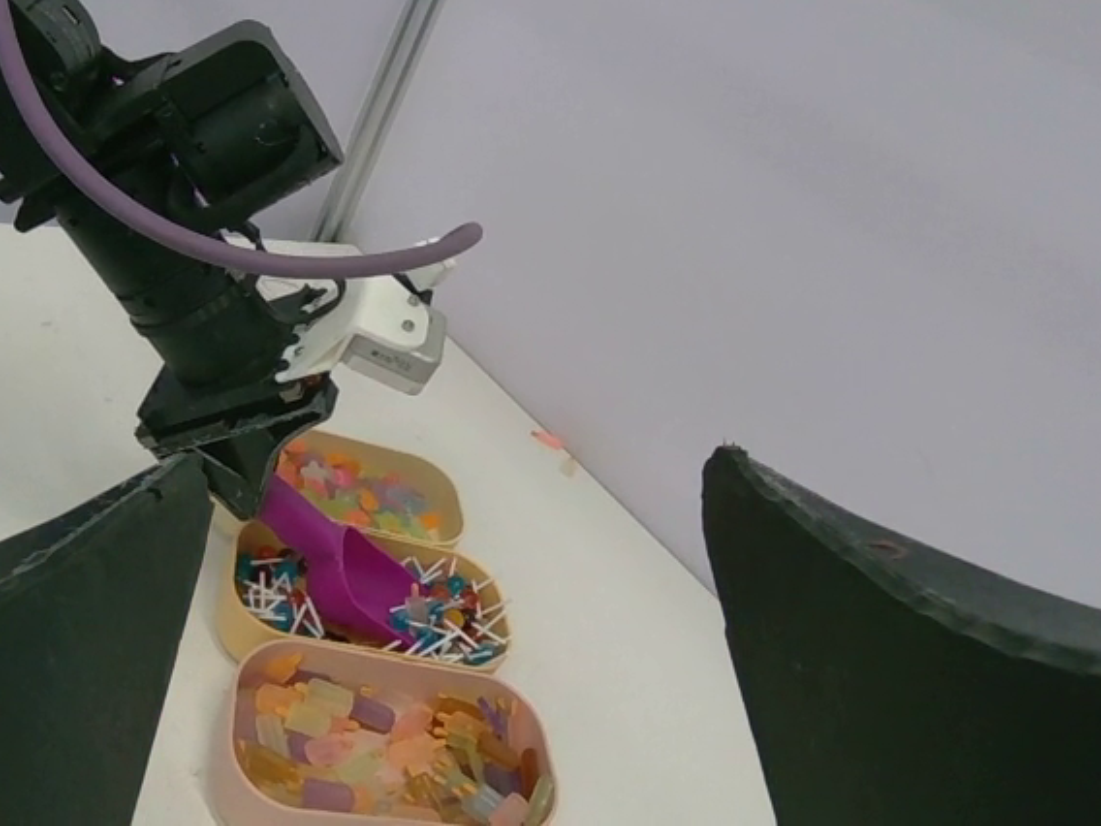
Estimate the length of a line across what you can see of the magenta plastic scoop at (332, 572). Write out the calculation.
Physical size: about 5.0 cm
Edges: (312, 599), (362, 535)
Apparent size = sqrt((362 - 312)^2 + (599 - 535)^2) = 81 px
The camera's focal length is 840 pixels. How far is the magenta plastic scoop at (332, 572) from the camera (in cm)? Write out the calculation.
Distance from the camera = focal length * physical size / apparent size = 840 * 5.0 / 81 = 51.9 cm
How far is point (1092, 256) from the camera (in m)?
0.570
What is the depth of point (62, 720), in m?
0.093
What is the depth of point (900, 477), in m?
0.663
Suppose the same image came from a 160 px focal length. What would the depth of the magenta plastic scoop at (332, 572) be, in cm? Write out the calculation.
Distance from the camera = focal length * physical size / apparent size = 160 * 5.0 / 81 = 9.9 cm
